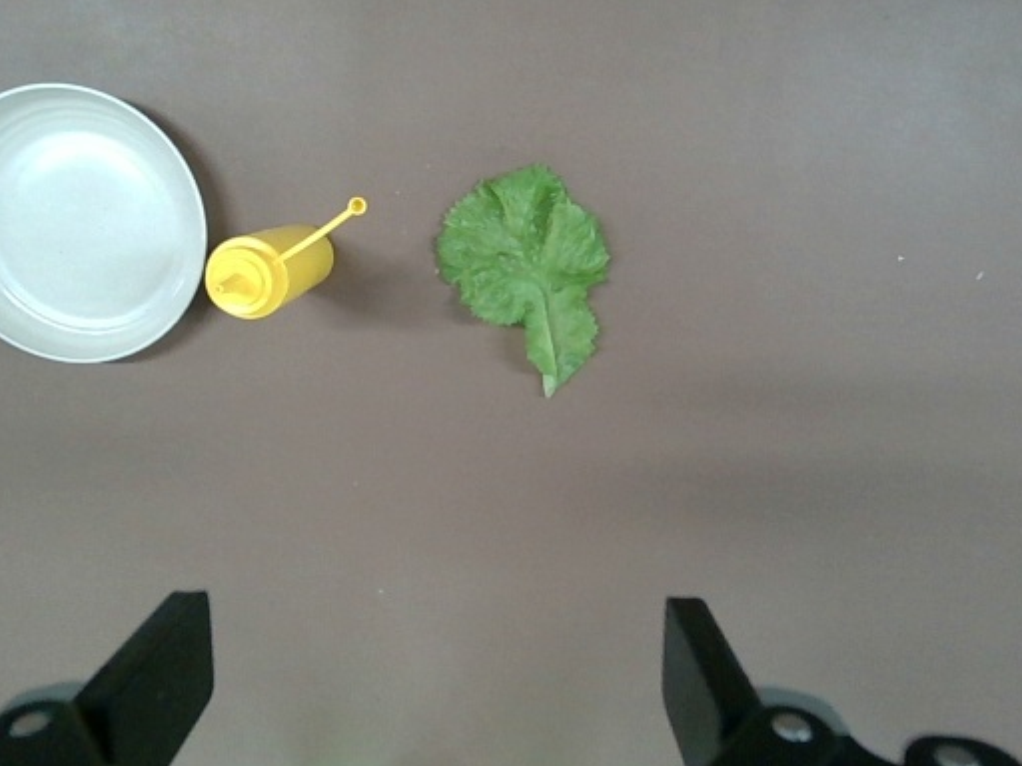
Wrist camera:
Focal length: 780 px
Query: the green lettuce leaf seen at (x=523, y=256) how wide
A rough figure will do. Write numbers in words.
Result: one hundred forty-three millimetres
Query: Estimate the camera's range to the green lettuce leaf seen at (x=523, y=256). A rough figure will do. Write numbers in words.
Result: five hundred sixty-seven millimetres
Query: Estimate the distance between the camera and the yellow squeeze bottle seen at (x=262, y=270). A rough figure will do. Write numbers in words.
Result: four hundred twenty-nine millimetres
